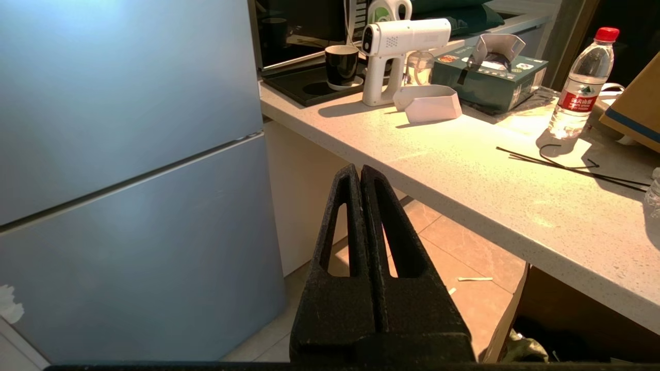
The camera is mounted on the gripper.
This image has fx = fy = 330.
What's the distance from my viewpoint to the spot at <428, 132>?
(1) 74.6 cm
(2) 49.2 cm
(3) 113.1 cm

(1)

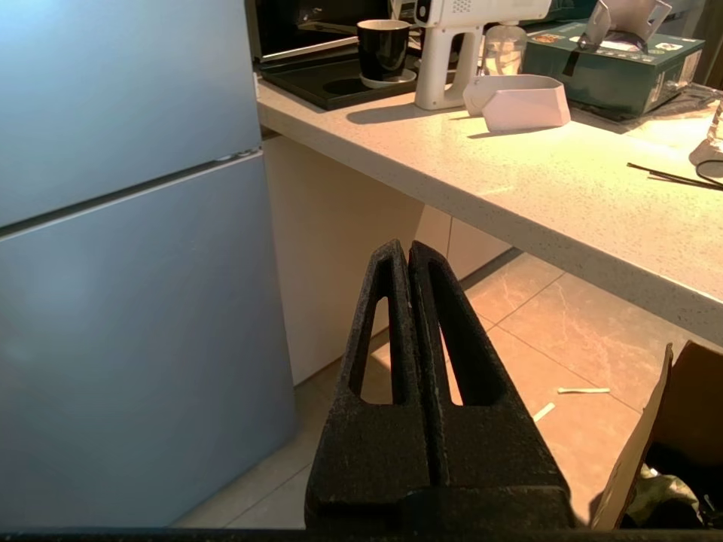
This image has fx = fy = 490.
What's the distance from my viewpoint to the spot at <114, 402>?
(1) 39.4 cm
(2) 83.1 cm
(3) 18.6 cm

(2)

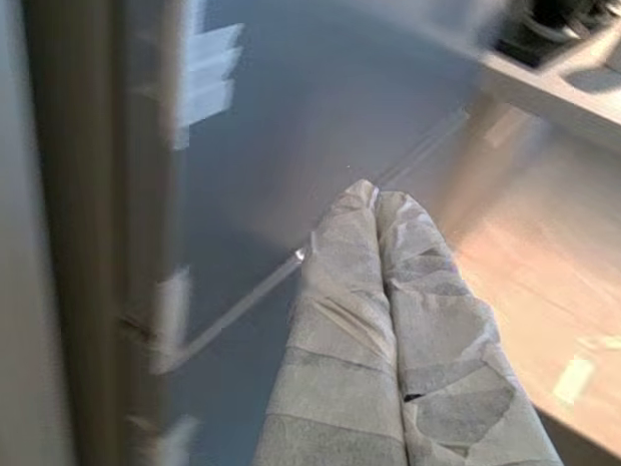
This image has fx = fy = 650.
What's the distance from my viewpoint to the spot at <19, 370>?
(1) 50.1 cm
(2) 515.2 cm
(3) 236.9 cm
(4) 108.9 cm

(1)

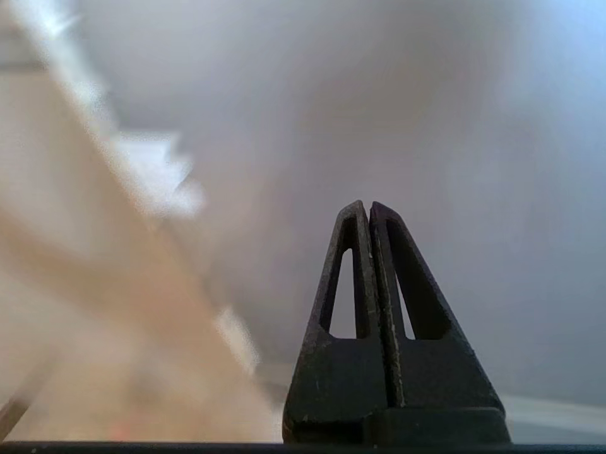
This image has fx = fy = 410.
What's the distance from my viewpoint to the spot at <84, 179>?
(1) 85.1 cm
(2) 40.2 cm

(2)

